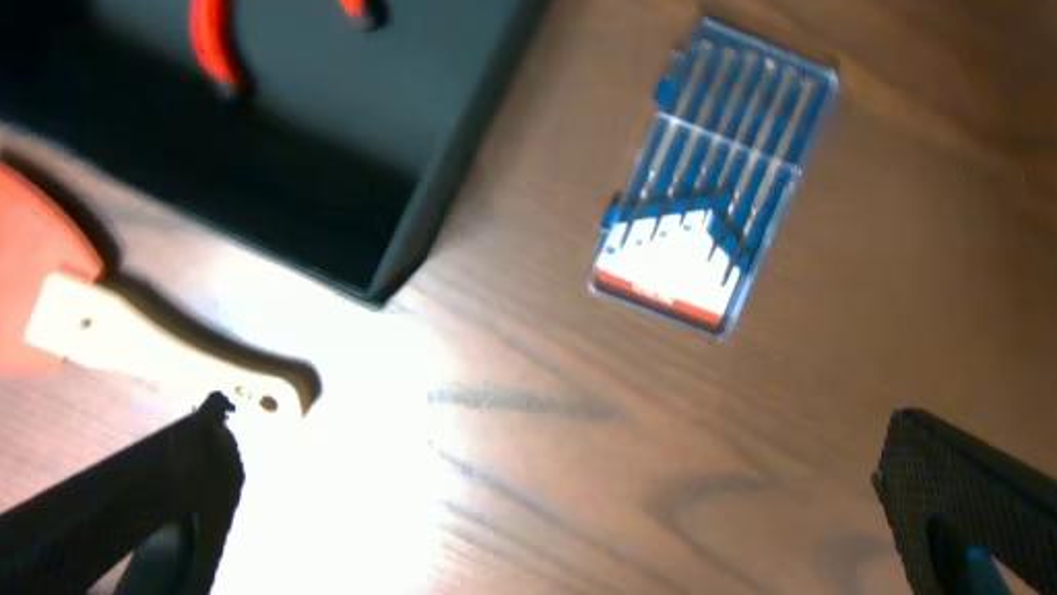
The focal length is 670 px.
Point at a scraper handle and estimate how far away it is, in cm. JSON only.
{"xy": [89, 327], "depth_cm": 31.3}
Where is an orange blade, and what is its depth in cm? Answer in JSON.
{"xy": [11, 240], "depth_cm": 30.2}
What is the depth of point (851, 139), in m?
0.310
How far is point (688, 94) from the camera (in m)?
0.305
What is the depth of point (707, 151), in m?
0.309
